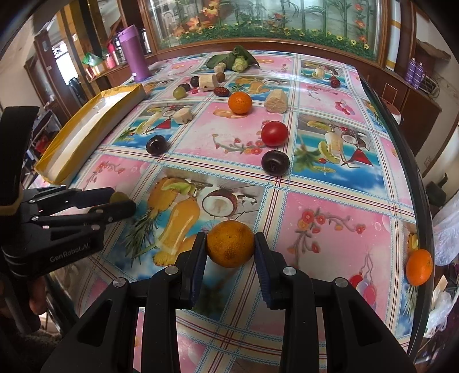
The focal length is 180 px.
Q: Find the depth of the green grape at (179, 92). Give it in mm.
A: About 290 millimeters from the camera.
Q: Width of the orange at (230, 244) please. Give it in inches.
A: 1.1 inches wide.
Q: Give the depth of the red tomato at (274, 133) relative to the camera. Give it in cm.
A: I'd estimate 17.9 centimeters.
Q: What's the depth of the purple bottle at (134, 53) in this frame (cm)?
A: 38.2 centimeters or so.
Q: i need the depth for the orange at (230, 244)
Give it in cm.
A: I'd say 10.0 centimeters.
